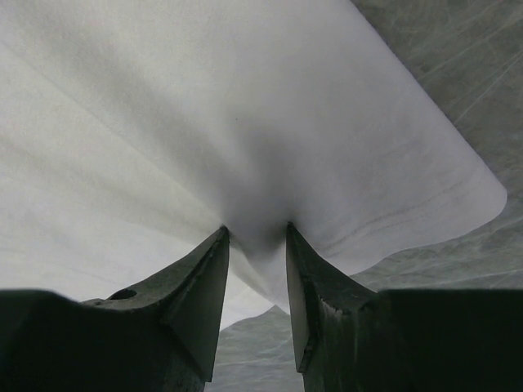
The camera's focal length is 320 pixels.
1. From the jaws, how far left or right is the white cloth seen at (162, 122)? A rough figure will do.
Left by 3 centimeters.
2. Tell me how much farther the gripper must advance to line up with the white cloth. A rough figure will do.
~1 centimeter.
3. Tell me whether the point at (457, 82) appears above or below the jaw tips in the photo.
In the photo, the point at (457, 82) is above the jaw tips.
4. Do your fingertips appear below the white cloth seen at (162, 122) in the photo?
Yes.
